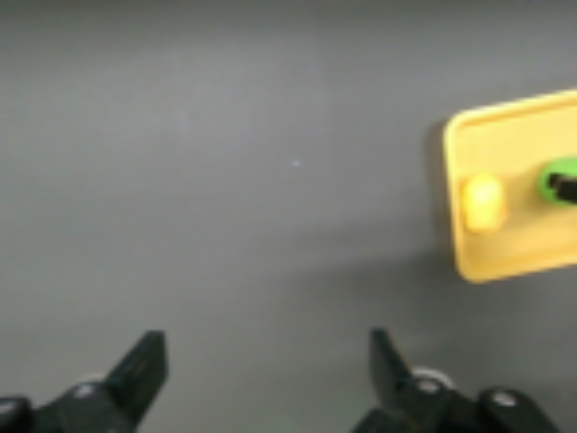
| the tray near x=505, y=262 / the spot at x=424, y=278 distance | 130 millimeters. |
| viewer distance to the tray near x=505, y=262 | 557 millimeters. |
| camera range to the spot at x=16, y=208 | 535 millimeters. |
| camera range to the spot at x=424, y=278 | 571 millimeters. |
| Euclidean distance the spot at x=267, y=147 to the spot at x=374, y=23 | 236 millimeters. |
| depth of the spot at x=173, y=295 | 566 millimeters. |
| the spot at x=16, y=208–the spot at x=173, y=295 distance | 273 millimeters. |
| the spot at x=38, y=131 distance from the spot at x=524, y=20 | 732 millimeters. |
